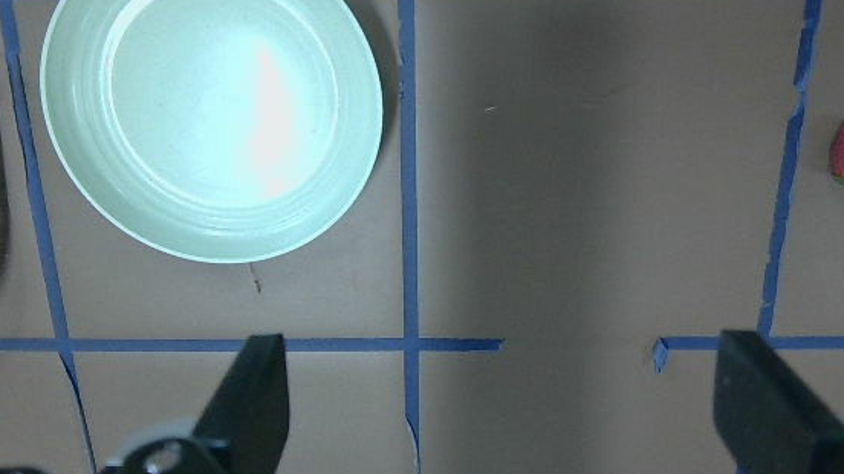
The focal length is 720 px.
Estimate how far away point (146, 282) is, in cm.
47.2
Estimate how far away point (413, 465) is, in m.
0.515
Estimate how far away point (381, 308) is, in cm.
47.7
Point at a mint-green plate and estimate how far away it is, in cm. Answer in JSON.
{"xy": [213, 94], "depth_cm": 43.1}
